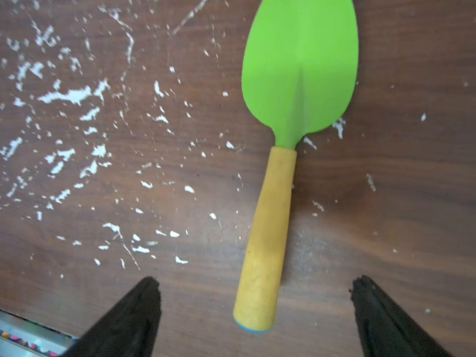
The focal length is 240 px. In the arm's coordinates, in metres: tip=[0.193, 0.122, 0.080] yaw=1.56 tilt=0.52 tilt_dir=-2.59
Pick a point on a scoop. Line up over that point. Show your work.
Scoop: at (300, 62)
Spot straight below the gripper: (275, 252)
Gap right in the image ≈ 0.011 m
Gap up in the image ≈ 0.107 m
Image right, in the arm's axes = (cos(yaw), sin(yaw)) = (cos(1.56), sin(1.56)) = (0.011, 1.000)
Image up, in the arm's axes = (-sin(yaw), cos(yaw)) = (-1.000, 0.011)
Move = gap right · image right + gap up · image up = 0.011 · (0.011, 1.000) + 0.107 · (-1.000, 0.011) = (-0.107, 0.012) m
Target = tip + move = (0.193, 0.122) + (-0.107, 0.012) = (0.086, 0.134) m
Length of the move = √((-0.107)² + 0.012²) = 0.108 m
Lined up before the move (within 0.02 m)? 0.108 ≥ 0.02, so no
